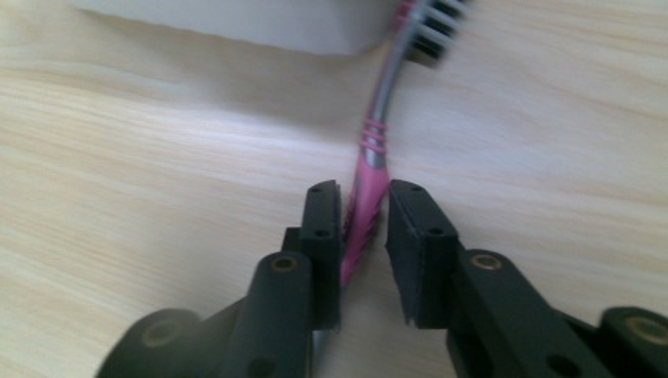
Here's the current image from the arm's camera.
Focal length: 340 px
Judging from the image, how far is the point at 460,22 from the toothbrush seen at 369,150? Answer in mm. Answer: I get 57 millimeters.
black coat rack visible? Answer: No.
